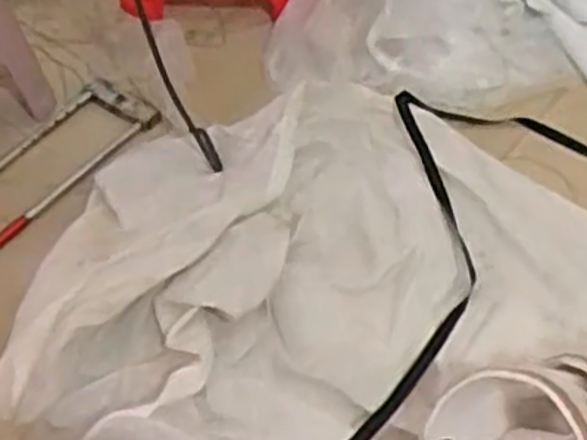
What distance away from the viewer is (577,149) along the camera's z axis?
1.174 meters

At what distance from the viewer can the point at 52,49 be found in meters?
1.231

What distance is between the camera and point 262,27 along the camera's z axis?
1.285 m

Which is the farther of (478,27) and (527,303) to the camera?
(478,27)

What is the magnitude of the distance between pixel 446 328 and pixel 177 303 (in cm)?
27.7

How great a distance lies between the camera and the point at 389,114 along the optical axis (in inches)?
44.72

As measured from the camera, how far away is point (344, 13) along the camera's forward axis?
1.319 m

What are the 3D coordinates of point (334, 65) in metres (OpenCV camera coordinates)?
(0.053, -0.199, 1.141)

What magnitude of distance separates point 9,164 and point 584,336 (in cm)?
69.1

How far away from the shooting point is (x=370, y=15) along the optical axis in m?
1.315

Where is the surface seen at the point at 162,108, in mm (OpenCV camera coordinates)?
(-169, -145, 1138)

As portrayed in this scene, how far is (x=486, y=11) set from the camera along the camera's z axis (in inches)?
50.45

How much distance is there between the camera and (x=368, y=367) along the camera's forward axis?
0.892 meters

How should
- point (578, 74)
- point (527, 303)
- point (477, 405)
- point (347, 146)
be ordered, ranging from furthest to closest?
1. point (578, 74)
2. point (347, 146)
3. point (527, 303)
4. point (477, 405)

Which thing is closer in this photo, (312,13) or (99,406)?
(99,406)

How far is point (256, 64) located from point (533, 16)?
40.2cm

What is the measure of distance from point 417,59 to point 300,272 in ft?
1.324

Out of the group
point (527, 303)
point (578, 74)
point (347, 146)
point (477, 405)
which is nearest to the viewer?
point (477, 405)

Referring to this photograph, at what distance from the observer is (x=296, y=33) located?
1263 millimetres

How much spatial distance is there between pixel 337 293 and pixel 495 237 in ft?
0.721

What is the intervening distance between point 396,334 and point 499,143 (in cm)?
36.8

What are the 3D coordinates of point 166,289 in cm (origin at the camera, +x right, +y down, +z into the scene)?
(-12.7, 6.9, 89.0)

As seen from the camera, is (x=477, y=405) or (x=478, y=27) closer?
(x=477, y=405)
